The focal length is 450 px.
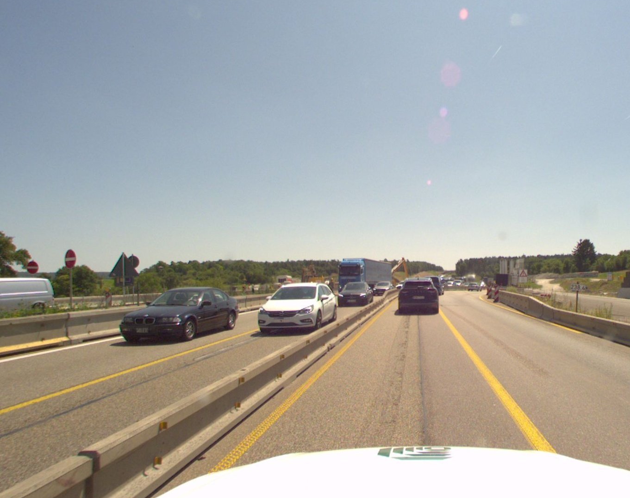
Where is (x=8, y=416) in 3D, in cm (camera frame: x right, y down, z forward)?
(-350, 198, 610)

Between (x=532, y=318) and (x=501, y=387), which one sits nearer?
(x=501, y=387)

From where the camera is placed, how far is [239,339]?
12.6 metres

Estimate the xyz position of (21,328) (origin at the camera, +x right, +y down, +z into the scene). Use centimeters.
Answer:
(-641, 182, 1176)

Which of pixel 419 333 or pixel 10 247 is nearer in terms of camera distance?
pixel 419 333

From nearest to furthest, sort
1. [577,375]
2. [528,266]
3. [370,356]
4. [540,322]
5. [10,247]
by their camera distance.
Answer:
[577,375]
[370,356]
[540,322]
[528,266]
[10,247]

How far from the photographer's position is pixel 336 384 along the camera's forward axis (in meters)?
6.63

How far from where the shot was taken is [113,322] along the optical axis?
14733 millimetres

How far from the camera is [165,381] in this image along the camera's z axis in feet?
24.7

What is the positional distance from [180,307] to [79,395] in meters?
6.26

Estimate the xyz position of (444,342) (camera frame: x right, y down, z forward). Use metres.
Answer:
(3.14, 2.19, 10.24)

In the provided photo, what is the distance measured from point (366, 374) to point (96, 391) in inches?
154

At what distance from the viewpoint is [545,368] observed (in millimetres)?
6678

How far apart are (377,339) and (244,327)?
19.8ft

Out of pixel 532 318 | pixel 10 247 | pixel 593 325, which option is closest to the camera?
pixel 593 325

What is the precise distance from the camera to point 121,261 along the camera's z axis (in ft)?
72.2

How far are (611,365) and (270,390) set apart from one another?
5692 millimetres

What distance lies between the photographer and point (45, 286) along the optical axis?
25.9 meters

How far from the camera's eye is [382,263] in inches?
2263

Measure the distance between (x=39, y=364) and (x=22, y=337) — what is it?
6.73 ft

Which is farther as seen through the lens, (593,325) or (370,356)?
(593,325)

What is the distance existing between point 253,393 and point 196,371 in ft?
9.91

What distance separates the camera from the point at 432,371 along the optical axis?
23.0ft
